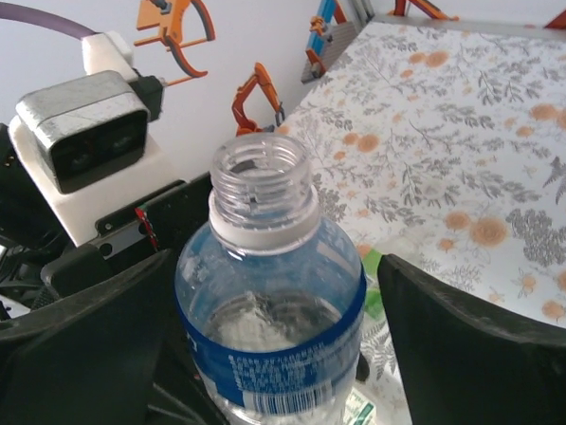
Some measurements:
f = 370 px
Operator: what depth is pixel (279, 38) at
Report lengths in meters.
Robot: around 0.801 meters
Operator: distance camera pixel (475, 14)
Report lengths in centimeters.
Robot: around 68.2 centimeters
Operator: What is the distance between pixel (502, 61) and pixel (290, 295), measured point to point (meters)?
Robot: around 0.650 meters
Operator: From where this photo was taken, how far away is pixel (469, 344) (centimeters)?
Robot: around 7.9 centimeters
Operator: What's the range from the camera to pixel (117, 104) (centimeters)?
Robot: around 14.6 centimeters
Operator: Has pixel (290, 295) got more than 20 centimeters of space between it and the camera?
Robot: no
